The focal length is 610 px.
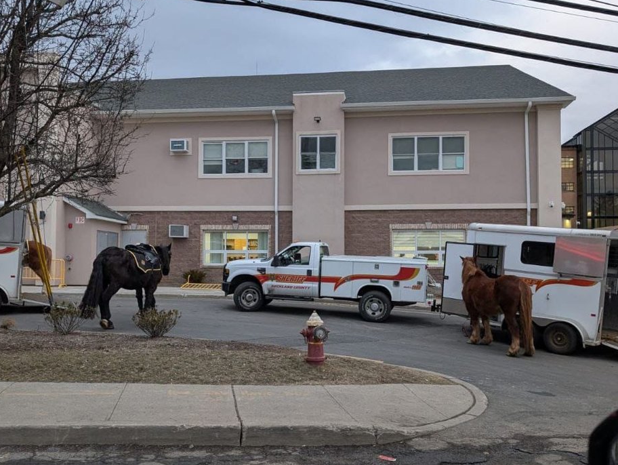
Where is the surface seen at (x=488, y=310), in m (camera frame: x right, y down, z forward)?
(3.72, 1.63, 12.77)

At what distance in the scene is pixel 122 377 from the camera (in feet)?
27.0

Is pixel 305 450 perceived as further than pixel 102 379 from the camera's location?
No

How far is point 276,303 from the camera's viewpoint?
19017 mm

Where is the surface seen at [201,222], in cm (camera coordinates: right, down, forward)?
(-449, -41, 2562)

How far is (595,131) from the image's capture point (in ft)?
250

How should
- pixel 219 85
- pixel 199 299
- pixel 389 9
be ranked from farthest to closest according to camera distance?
pixel 219 85
pixel 199 299
pixel 389 9

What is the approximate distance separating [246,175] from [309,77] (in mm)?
6708

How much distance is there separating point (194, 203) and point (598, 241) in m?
17.0

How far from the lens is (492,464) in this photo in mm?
5790

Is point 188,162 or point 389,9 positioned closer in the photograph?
point 389,9

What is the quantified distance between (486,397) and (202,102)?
20.5m

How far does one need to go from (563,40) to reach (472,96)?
14.6 metres

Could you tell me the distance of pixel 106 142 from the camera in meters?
11.6

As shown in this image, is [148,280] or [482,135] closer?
[148,280]

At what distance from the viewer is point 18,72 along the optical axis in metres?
10.2

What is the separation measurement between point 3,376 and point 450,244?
33.0 ft

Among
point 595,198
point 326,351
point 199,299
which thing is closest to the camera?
point 326,351

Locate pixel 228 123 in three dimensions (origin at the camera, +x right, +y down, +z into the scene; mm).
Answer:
(-3349, -4557, 25643)

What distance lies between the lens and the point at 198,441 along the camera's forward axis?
6.09 meters

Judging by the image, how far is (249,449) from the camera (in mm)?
6023

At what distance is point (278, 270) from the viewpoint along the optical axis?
17.0 m

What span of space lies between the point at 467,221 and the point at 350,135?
5.78m
